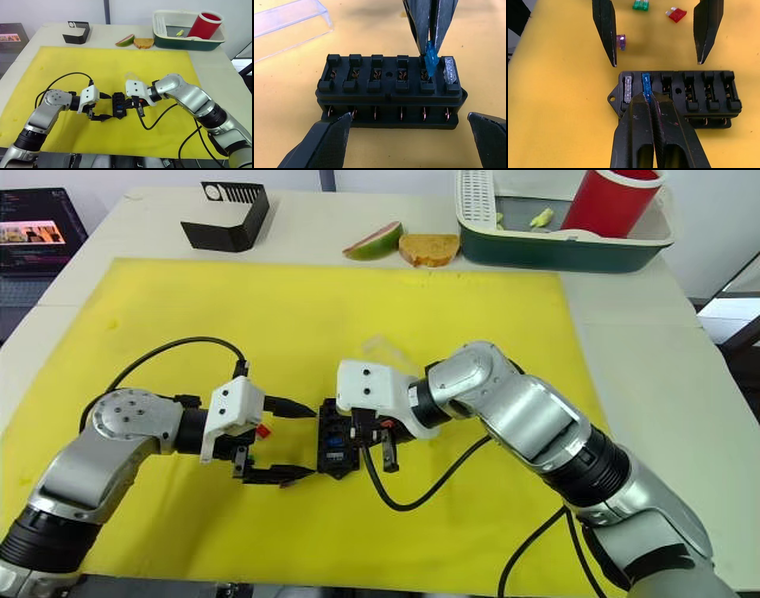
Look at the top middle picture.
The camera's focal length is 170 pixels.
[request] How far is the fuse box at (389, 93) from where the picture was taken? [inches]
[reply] 4.0 in
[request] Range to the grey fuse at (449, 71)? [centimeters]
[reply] 10.6 cm
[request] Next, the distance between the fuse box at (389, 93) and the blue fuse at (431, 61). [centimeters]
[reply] 3.0 cm
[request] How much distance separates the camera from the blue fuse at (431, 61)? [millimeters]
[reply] 97 mm
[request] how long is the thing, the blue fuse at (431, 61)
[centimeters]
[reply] 2.0 cm
